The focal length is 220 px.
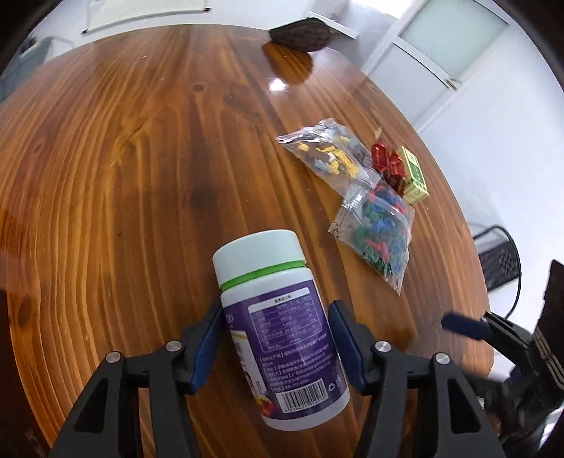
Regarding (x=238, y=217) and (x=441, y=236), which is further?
(x=441, y=236)

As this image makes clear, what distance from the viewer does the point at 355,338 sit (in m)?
0.081

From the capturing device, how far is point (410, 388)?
6.1cm

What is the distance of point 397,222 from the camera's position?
18.5 centimetres

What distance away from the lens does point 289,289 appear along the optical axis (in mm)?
91

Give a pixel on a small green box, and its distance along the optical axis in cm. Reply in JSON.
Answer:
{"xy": [414, 176], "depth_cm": 21.0}

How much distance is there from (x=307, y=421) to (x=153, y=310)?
10.3 centimetres

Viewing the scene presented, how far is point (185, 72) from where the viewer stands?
19.6 centimetres

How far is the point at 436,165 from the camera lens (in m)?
0.344

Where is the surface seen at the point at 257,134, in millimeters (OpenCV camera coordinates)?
(-19, -106, 185)

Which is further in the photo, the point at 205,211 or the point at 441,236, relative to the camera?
the point at 441,236

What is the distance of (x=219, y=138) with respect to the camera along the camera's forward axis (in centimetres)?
16.9

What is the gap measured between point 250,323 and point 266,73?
0.326m

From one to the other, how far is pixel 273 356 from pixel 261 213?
0.333ft

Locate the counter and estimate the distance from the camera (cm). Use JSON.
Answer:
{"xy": [141, 159], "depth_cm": 13.8}

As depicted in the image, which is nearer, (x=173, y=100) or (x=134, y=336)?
(x=134, y=336)

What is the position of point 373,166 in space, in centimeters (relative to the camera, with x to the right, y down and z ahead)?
(10.7, -9.0, 21.2)

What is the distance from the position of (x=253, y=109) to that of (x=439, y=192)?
0.327 meters

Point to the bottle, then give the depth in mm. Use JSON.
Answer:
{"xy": [282, 328], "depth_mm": 86}

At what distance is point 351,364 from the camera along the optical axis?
2.97 inches
